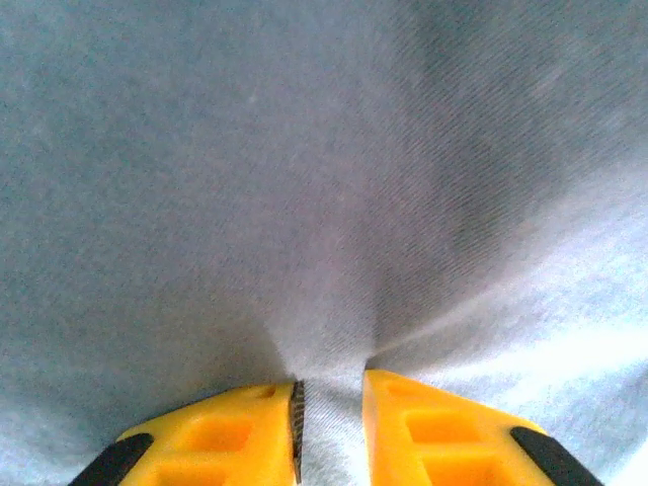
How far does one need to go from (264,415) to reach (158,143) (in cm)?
5.0

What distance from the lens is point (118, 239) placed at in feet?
0.23

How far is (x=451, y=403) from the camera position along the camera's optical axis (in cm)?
7.2

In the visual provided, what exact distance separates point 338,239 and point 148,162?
0.122 feet

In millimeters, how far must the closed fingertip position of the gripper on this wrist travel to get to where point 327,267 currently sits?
32

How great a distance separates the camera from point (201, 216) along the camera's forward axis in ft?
0.24

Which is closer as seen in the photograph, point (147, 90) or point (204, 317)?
point (147, 90)

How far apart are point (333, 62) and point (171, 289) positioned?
52mm

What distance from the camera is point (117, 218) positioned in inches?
2.73

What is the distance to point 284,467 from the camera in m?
0.07

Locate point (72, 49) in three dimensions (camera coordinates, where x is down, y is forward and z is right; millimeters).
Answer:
(-28, 56, -36)

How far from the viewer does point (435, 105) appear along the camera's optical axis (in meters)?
0.07

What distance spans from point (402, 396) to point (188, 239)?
5.1 cm

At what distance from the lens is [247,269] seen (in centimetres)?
8.1

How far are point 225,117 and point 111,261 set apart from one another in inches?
1.32

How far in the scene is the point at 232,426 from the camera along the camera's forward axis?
71 millimetres

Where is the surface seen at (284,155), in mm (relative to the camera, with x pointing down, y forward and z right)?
(-16, 74, -7)

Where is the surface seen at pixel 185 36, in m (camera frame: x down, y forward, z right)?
(-0.031, 0.060, -0.021)

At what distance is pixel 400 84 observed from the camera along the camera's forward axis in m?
0.07

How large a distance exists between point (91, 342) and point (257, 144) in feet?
0.17

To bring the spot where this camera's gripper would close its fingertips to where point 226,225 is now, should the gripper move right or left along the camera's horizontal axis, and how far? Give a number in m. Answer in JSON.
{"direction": "left", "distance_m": 0.020}

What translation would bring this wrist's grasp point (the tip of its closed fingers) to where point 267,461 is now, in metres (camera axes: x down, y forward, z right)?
(-0.003, -0.036, -0.010)
